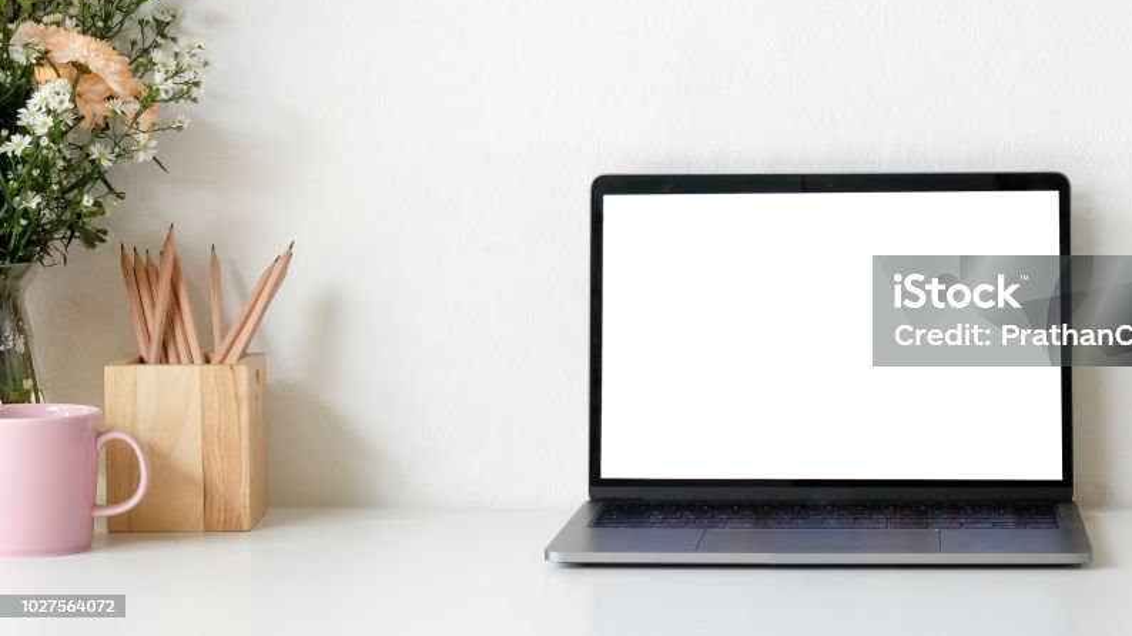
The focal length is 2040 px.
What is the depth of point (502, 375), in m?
1.292
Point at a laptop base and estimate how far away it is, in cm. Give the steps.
Pixel: (821, 546)
Endpoints: (549, 546), (1088, 546)
Size in pixels = 1088 − 549 = 539 px
Actual size ≈ 30.6 cm
Distance from the camera = focal length × actual size / size in pixels = 2040 × 30.6 / 539 = 115.8 cm
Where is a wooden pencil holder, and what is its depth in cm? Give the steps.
Pixel: (190, 444)
Endpoints: (174, 367), (207, 529)
Size in pixels = √((207 − 174)² + (529 − 367)²) = 165 px
Actual size ≈ 10.0 cm
Distance from the camera = focal length × actual size / size in pixels = 2040 × 10.0 / 165 = 123.6 cm
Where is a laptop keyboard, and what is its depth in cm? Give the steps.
Pixel: (824, 515)
Endpoints: (600, 515), (1055, 515)
Size in pixels = 1055 − 600 = 455 px
Actual size ≈ 27.2 cm
Distance from the camera = focal length × actual size / size in pixels = 2040 × 27.2 / 455 = 122.0 cm
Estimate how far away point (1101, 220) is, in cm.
127.6
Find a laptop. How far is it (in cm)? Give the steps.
Pixel: (803, 380)
Endpoints: (593, 344), (1067, 428)
Size in pixels = √((1067 − 593)² + (428 − 344)²) = 481 px
Actual size ≈ 29.3 cm
Distance from the camera = focal length × actual size / size in pixels = 2040 × 29.3 / 481 = 124.3 cm
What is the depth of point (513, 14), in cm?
129.2
